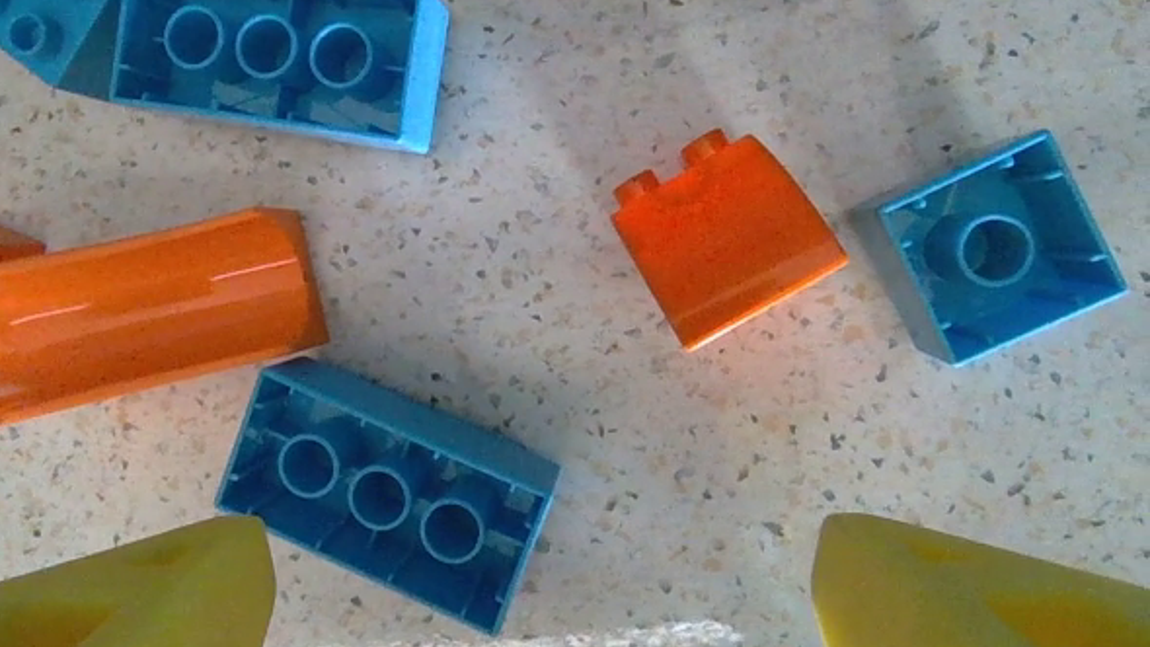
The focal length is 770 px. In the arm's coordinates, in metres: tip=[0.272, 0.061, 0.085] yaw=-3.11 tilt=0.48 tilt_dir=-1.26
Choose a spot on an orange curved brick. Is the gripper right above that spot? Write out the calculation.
Orange curved brick: pixel (728, 238)
Going straight down, the gripper lands at: (588, 428)
Error right in the picture ≈ 0.028 m
Error up in the picture ≈ 0.040 m
Picture right, in the arm's axes = (cos(yaw), sin(yaw)) = (cos(-3.11), sin(-3.11)) = (-1.000, -0.032)
Picture up, in the arm's axes = (-sin(yaw), cos(yaw)) = (0.032, -1.000)
Move = error right × picture right + error up × picture up = 0.028 × (-1.000, -0.032) + 0.040 × (0.032, -1.000) = (-0.027, -0.041) m
Goal = tip + move = (0.272, 0.061) + (-0.027, -0.041) = (0.245, 0.020) m
Length of the move = √((-0.027)² + (-0.041)²) = 0.049 m
Lined up (within 0.02 m)? 0.049 ≥ 0.02, so no
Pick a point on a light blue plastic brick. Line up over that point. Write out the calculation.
Light blue plastic brick: pixel (423, 501)
Going straight down, the gripper lands at: (588, 428)
Error right in the picture ≈ -0.032 m
Error up in the picture ≈ -0.014 m
Picture right, in the arm's axes = (cos(yaw), sin(yaw)) = (cos(-3.11), sin(-3.11)) = (-1.000, -0.032)
Picture up, in the arm's axes = (-sin(yaw), cos(yaw)) = (0.032, -1.000)
Move = error right × picture right + error up × picture up = -0.032 × (-1.000, -0.032) + (-0.014) × (0.032, -1.000) = (0.032, 0.015) m
Goal = tip + move = (0.272, 0.061) + (0.032, 0.015) = (0.304, 0.076) m
Length of the move = √(0.032² + 0.015²) = 0.035 m
Lined up to begin with (within 0.02 m)? 0.035 ≥ 0.02, so no
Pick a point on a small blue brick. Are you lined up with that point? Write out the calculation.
Small blue brick: pixel (320, 53)
Going straight down, the gripper lands at: (588, 428)
Error right in the picture ≈ -0.051 m
Error up in the picture ≈ 0.078 m
Picture right, in the arm's axes = (cos(yaw), sin(yaw)) = (cos(-3.11), sin(-3.11)) = (-1.000, -0.032)
Picture up, in the arm's axes = (-sin(yaw), cos(yaw)) = (0.032, -1.000)
Move = error right × picture right + error up × picture up = -0.051 × (-1.000, -0.032) + 0.078 × (0.032, -1.000) = (0.053, -0.076) m
Goal = tip + move = (0.272, 0.061) + (0.053, -0.076) = (0.325, -0.015) m
Length of the move = √(0.053² + (-0.076)²) = 0.093 m
Lined up (within 0.02 m)? 0.093 ≥ 0.02, so no
